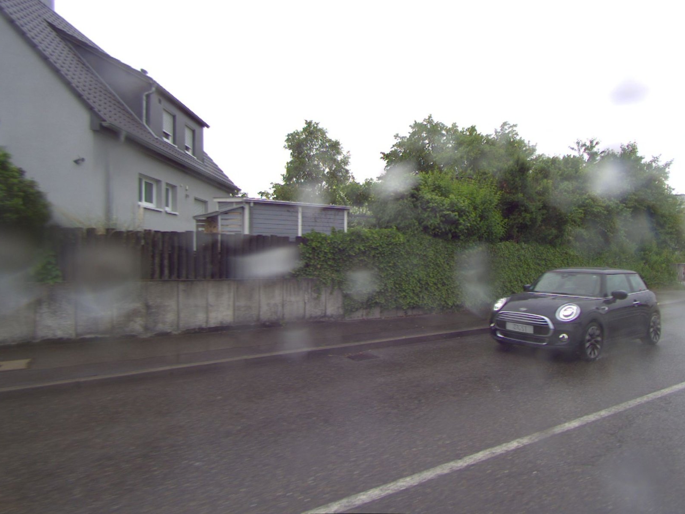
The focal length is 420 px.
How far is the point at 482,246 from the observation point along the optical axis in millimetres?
11773

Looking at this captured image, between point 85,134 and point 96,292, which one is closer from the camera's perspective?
point 96,292

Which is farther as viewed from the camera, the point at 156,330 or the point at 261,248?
the point at 261,248

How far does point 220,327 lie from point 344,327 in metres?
2.69

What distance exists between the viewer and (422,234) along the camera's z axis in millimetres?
10440

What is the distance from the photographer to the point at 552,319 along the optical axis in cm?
692

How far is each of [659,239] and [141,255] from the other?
1342 inches

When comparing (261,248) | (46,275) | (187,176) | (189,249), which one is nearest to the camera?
(46,275)

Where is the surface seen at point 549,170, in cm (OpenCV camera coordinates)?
(731, -295, 1463)

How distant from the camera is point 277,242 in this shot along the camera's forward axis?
869cm

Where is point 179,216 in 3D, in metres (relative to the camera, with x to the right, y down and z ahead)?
(-5.38, -1.28, 14.20)

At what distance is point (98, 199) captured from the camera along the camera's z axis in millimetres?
9820

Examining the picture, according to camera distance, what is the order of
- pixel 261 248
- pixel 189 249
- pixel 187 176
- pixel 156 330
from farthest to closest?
pixel 187 176 > pixel 261 248 > pixel 189 249 > pixel 156 330

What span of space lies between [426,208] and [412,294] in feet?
7.00

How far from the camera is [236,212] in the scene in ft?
27.4

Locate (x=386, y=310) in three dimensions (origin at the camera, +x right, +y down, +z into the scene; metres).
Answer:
(1.05, 1.22, 9.97)

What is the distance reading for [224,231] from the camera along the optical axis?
806 cm

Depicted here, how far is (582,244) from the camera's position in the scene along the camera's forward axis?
15542mm

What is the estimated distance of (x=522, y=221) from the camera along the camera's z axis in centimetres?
1299

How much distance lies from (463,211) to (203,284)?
680 cm

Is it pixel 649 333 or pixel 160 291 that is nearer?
pixel 160 291

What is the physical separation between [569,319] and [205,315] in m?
6.29

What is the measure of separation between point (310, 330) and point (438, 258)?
12.6ft
